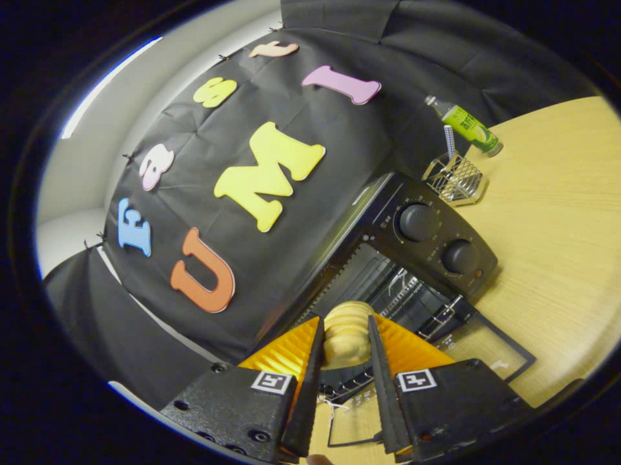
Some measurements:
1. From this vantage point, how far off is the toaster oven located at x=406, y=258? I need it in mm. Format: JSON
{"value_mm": 169}
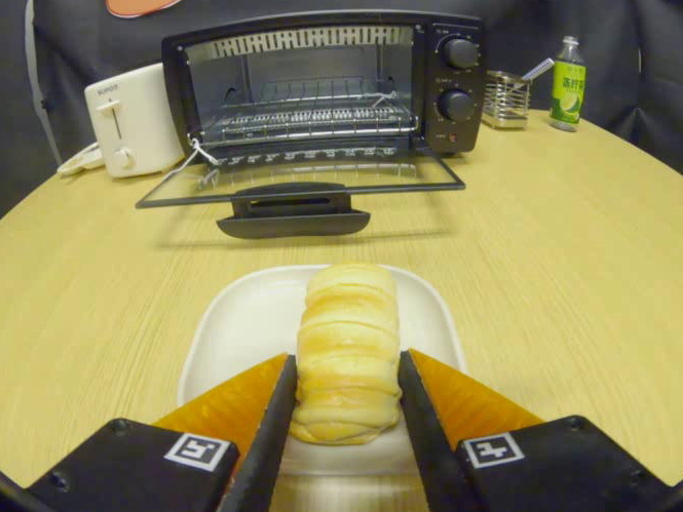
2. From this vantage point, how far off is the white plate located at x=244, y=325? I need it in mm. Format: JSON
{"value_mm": 191}
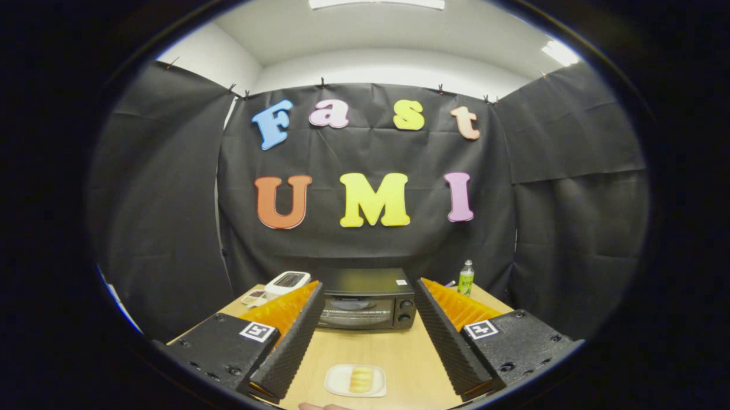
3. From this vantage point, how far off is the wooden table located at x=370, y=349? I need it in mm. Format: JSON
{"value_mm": 407}
